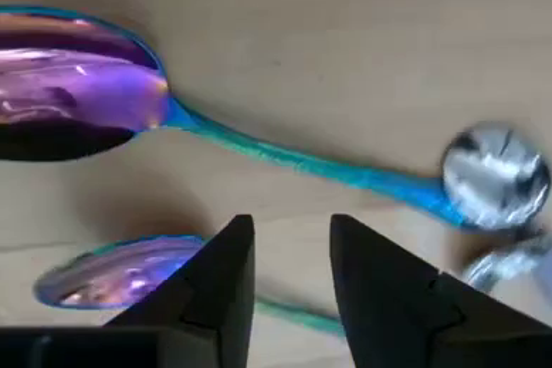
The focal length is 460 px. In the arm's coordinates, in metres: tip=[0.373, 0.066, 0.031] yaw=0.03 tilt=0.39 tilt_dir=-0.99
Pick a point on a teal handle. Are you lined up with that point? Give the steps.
Teal handle: pixel (415, 191)
Going straight down, the gripper lands at: (262, 129)
Error right in the image ≈ 0.058 m
Error up in the image ≈ -0.034 m
Image right, in the arm's axes = (cos(yaw), sin(yaw)) = (cos(0.03), sin(0.03)) = (1.000, 0.030)
Image up, in the arm's axes = (-sin(yaw), cos(yaw)) = (-0.030, 1.000)
Move = error right · image right + error up · image up = 0.058 · (1.000, 0.030) + (-0.034) · (-0.030, 1.000) = (0.059, -0.032) m
Target = tip + move = (0.373, 0.066) + (0.059, -0.032) = (0.432, 0.034) m
Length of the move = √(0.059² + (-0.032)²) = 0.067 m
Lined up (within 0.02 m)? 0.067 ≥ 0.02, so no
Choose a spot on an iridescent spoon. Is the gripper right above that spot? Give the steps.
Iridescent spoon: pixel (29, 84)
Going straight down, the gripper lands at: (262, 129)
Error right in the image ≈ -0.057 m
Error up in the image ≈ 0.029 m
Image right, in the arm's axes = (cos(yaw), sin(yaw)) = (cos(0.03), sin(0.03)) = (1.000, 0.030)
Image up, in the arm's axes = (-sin(yaw), cos(yaw)) = (-0.030, 1.000)
Move = error right · image right + error up · image up = -0.057 · (1.000, 0.030) + 0.029 · (-0.030, 1.000) = (-0.058, 0.027) m
Target = tip + move = (0.373, 0.066) + (-0.058, 0.027) = (0.315, 0.093) m
Length of the move = √((-0.058)² + 0.027²) = 0.064 m
Lined up (within 0.02 m)? 0.064 ≥ 0.02, so no
